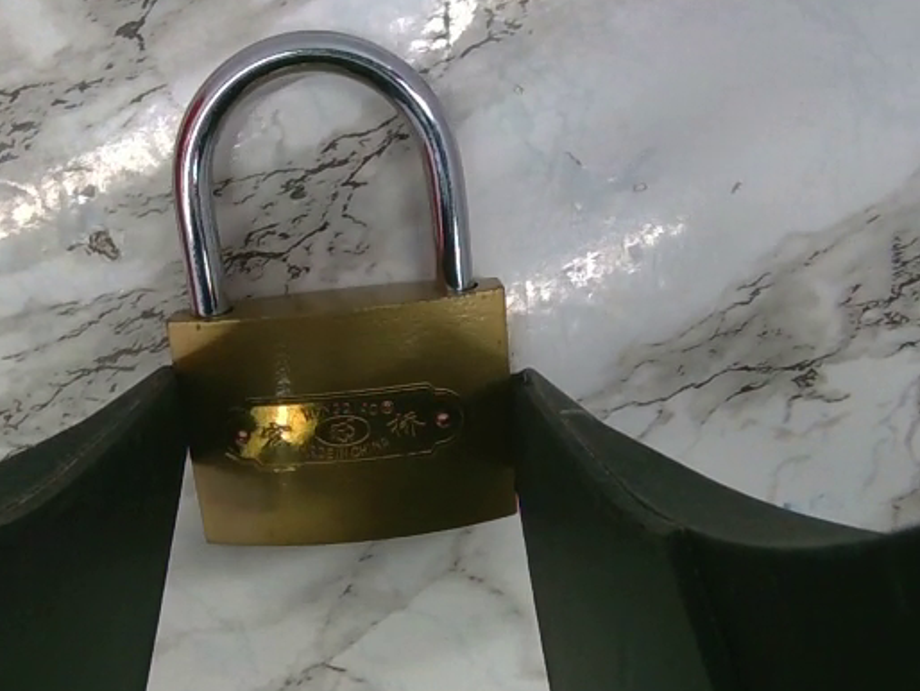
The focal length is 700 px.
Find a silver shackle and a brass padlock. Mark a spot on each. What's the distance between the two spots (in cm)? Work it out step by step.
Silver shackle: at (333, 51), depth ≈ 13.1 cm
Brass padlock: at (353, 423), depth ≈ 13.7 cm
Gap in the image plane ≈ 7.1 cm
Depth gap = 13.7 - 13.1 = 0.6 cm
Distance = √(gap in the image plane² + depth gap²) = √(7.1² + 0.6²) = 7.1 cm
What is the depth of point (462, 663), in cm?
17.5
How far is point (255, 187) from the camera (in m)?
0.14
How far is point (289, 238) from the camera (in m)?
0.15
